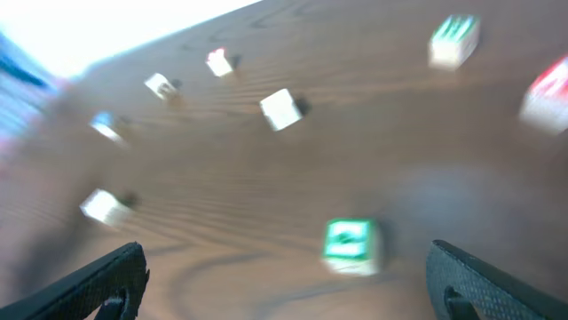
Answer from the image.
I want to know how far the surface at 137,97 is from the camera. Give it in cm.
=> 57.0 centimeters.
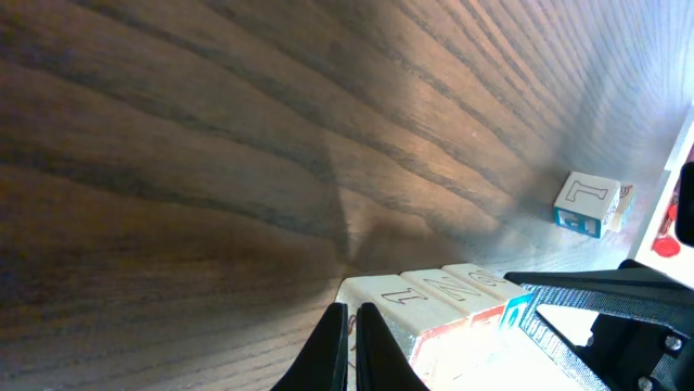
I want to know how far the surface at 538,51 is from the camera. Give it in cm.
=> 15.3 centimeters.
